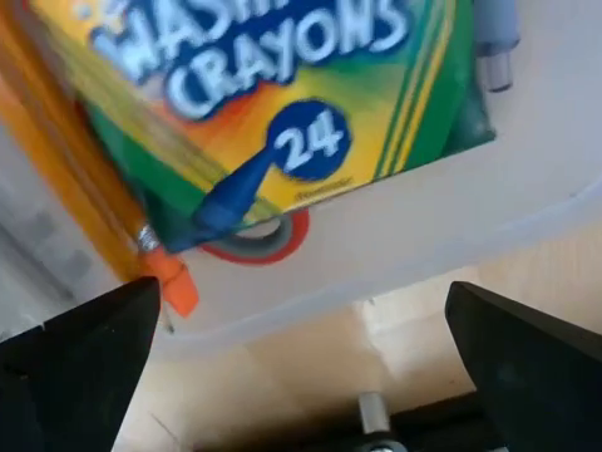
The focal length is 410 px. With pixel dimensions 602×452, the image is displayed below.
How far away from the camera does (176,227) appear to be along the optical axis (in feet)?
0.334

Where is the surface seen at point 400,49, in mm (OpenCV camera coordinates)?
(21, -37, 88)

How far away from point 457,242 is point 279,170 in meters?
0.080

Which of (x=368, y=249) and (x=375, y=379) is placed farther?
(x=375, y=379)

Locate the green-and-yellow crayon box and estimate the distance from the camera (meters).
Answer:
[276, 87], 0.087 meters

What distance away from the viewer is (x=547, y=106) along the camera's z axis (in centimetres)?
12.1

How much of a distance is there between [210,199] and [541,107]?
0.319ft

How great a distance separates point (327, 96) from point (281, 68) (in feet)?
0.039

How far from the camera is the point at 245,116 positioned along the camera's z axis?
3.46 inches

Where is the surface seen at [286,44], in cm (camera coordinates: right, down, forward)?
(-0.3, -3.8, 8.4)

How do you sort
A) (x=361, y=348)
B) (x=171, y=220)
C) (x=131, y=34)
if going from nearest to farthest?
(x=131, y=34) → (x=171, y=220) → (x=361, y=348)

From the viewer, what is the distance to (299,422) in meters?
0.198

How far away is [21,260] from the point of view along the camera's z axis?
13.6 cm

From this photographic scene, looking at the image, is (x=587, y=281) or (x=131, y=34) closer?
(x=131, y=34)

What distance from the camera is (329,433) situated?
0.203 meters

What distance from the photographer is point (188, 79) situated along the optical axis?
0.271 feet

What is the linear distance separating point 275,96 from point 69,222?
0.088 meters

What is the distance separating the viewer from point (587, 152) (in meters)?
0.130

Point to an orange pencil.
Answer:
(50, 138)
